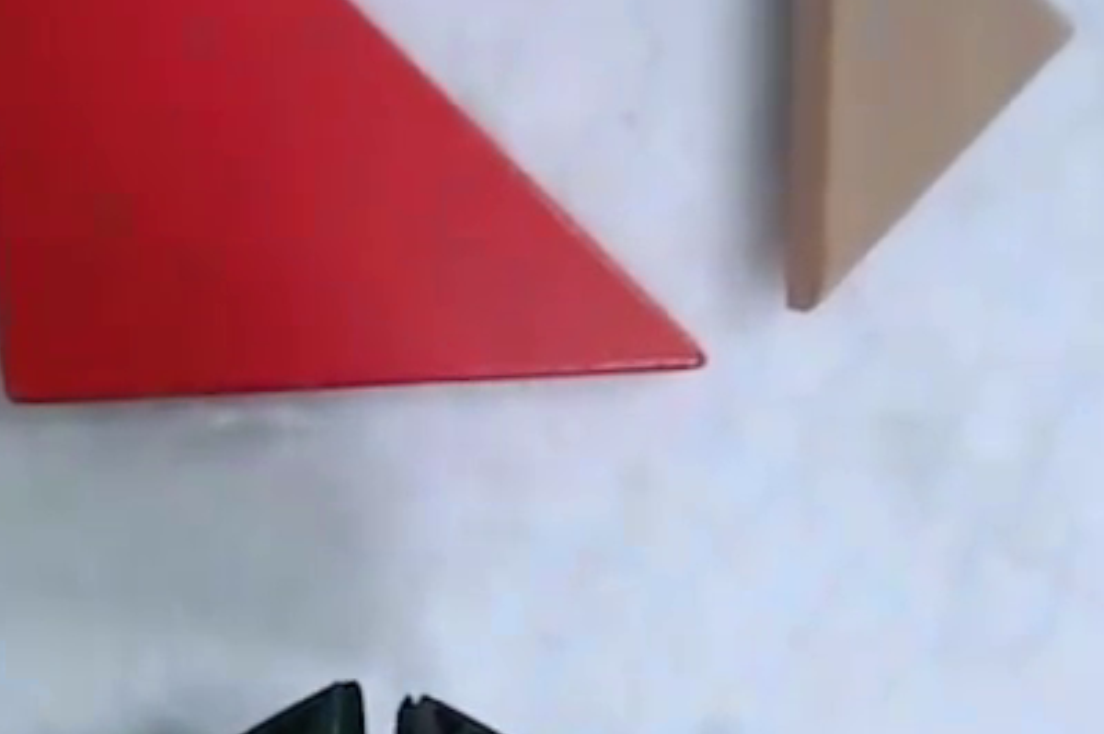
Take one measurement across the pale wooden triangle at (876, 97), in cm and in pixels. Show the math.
Real size ≈ 2.0 cm
Edge pixels: (788, 95), (1011, 101)
Size in the image = √((1011 − 788)² + (101 − 95)²) = 223 px
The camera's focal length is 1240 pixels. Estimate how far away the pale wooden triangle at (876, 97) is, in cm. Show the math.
Distance = focal length × real size ÷ size in the image = 1240 × 2.0 ÷ 223 = 11.1 cm
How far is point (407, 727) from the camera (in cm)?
11.9
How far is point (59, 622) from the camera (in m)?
0.130
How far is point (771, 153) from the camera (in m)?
0.121
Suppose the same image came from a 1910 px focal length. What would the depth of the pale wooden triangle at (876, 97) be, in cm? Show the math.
Distance = focal length × real size ÷ size in the image = 1910 × 2.0 ÷ 223 = 17.1 cm
